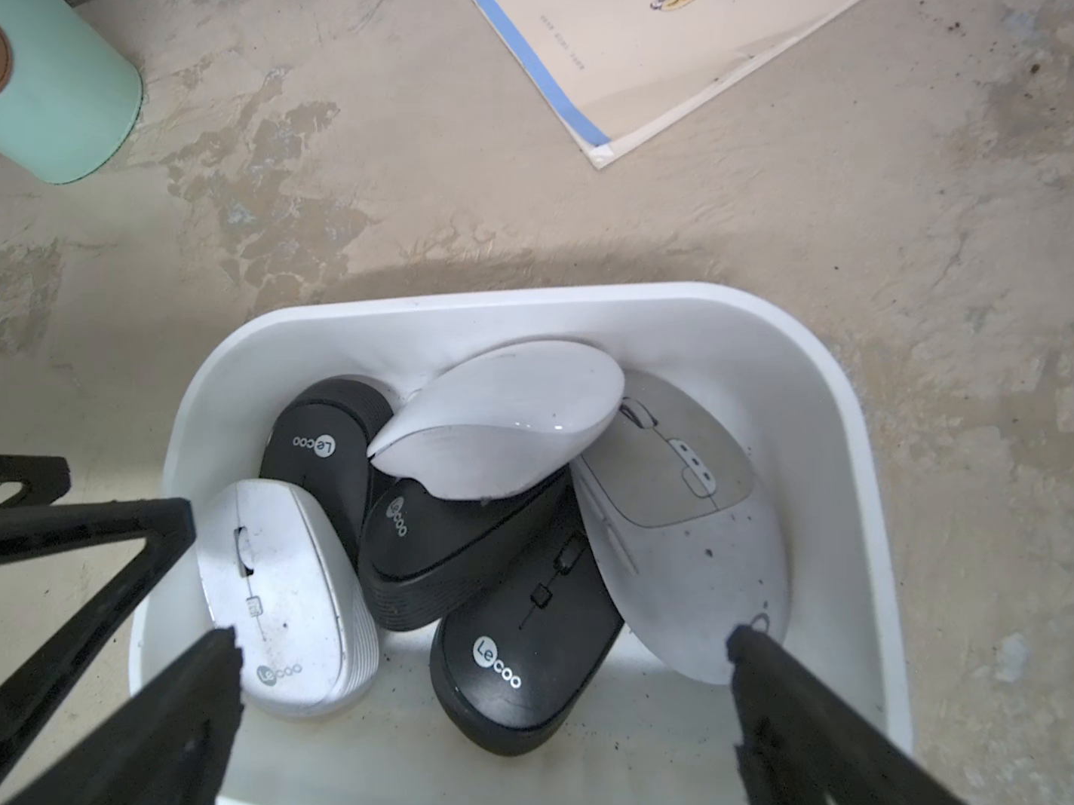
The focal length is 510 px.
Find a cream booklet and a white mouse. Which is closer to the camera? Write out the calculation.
Cream booklet: pixel (636, 19), depth ≈ 28.7 cm
White mouse: pixel (681, 521), depth ≈ 17.0 cm
Comparison: 17.0 < 28.7
Answer: white mouse
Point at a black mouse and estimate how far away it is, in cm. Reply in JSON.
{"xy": [520, 647], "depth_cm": 18.8}
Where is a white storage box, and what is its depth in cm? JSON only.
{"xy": [640, 754], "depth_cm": 19.7}
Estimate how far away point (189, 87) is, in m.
0.374
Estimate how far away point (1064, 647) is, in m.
0.176
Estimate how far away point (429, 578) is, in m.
0.181
